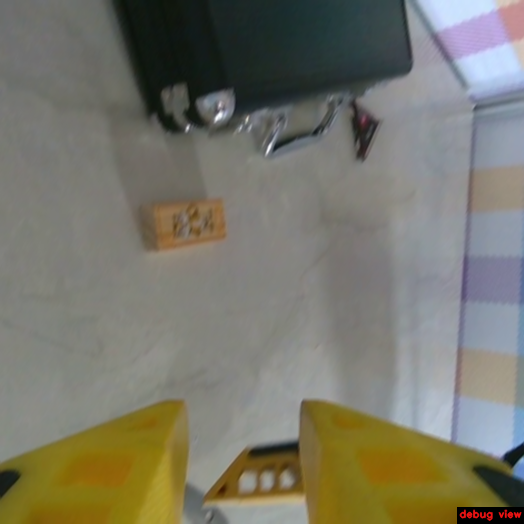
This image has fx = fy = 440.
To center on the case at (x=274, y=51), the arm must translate right.
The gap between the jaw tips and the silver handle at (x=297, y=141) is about 32 centimetres.
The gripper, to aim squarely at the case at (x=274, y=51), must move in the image up.
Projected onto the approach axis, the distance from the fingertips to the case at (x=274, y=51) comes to 22 centimetres.
